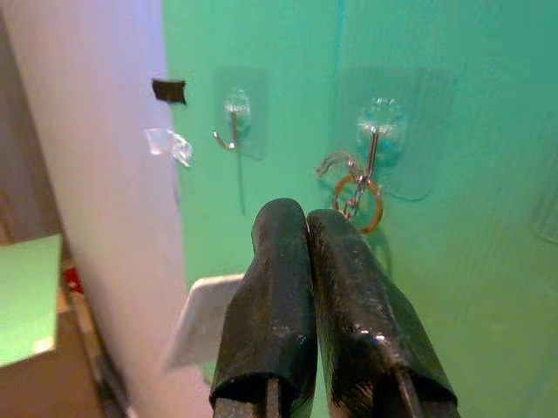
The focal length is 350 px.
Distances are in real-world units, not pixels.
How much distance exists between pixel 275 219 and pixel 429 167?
3.80 inches

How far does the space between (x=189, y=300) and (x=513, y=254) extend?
0.417ft

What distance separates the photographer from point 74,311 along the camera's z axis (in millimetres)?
808

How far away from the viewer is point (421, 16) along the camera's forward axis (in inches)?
5.54

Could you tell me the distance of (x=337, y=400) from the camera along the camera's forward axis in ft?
0.211

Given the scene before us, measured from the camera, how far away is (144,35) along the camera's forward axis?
0.332 m

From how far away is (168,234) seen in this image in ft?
1.374

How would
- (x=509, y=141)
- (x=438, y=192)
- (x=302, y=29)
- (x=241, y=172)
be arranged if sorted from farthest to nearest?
(x=241, y=172) → (x=302, y=29) → (x=438, y=192) → (x=509, y=141)

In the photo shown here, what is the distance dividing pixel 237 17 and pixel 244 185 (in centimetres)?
11.2

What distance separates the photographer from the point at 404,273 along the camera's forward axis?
177mm

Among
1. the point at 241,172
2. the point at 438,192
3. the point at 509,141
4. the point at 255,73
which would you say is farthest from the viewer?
the point at 241,172

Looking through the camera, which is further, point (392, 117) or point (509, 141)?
point (392, 117)

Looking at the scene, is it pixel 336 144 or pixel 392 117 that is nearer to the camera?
pixel 392 117

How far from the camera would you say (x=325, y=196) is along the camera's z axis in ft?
0.662

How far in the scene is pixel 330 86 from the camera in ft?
0.597

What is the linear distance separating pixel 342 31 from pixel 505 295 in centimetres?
13.8

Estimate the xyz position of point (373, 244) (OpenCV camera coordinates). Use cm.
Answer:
(5.0, 2.1, 18.6)

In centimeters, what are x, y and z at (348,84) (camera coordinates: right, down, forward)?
(3.4, -6.0, 17.3)

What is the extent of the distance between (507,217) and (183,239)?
1.046 ft

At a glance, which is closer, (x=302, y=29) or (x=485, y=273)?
(x=485, y=273)

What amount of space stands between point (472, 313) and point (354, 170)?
8.6cm

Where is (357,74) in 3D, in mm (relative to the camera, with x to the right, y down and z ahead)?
(37, -63, 169)

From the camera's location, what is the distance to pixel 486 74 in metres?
0.129
